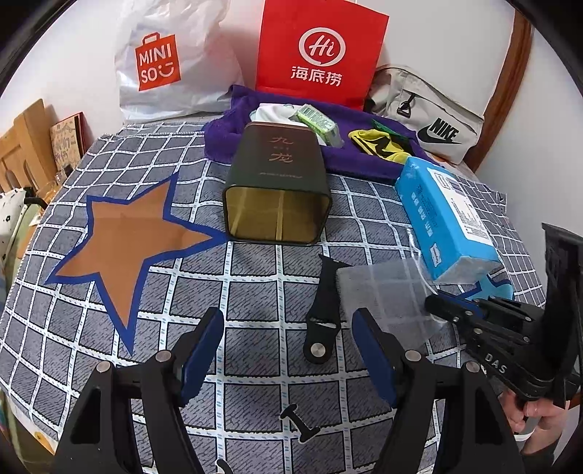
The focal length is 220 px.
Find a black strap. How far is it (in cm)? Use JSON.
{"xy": [324, 314], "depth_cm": 16.5}
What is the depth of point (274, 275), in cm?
17.8
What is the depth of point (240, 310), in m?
0.156
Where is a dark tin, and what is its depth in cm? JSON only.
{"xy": [279, 190], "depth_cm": 14.9}
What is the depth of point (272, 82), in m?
0.338
